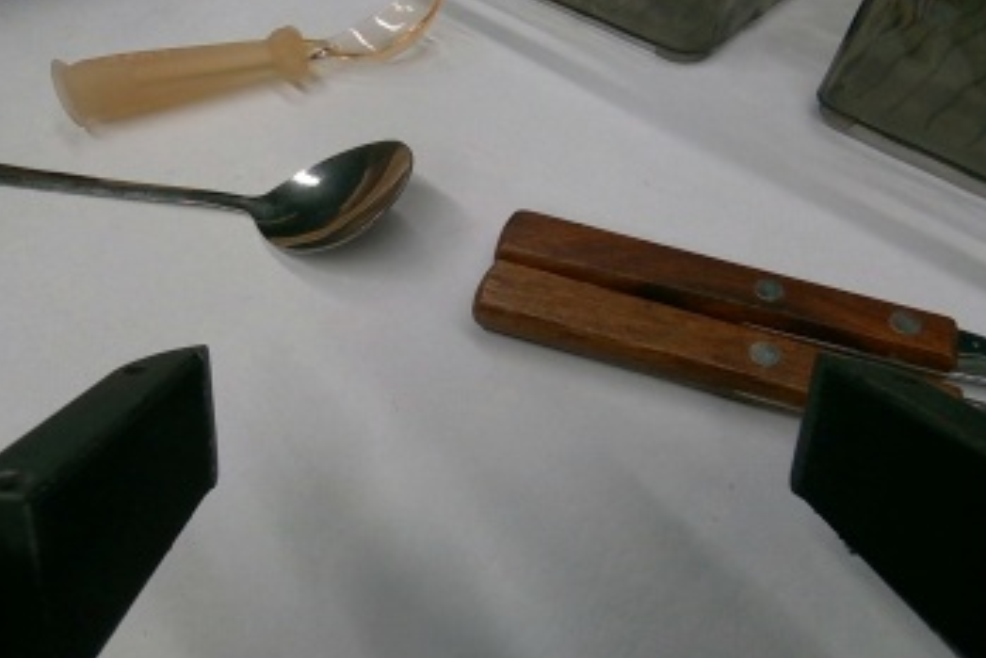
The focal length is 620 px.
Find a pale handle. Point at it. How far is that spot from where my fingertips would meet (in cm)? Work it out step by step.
Where the fingertips would meet: at (488, 358), depth: about 11.2 cm
Pale handle: at (122, 86), depth: about 19.4 cm
Ahead = object depth - fingertip depth = 19.4 - 11.2 = 8.2 cm
Right of the fingertips: about -11.0 cm
Down from the fingertips: about -8.2 cm
Straight-line distance = sqrt(ahead^2 + right^2 + down^2) = sqrt(8.2^2 + (-11.0)^2 + (-8.2)^2) = 16.0 cm
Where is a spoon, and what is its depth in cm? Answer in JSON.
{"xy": [329, 201], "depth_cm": 15.3}
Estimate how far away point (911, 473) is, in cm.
6.8
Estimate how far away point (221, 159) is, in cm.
18.7
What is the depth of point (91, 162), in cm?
19.2
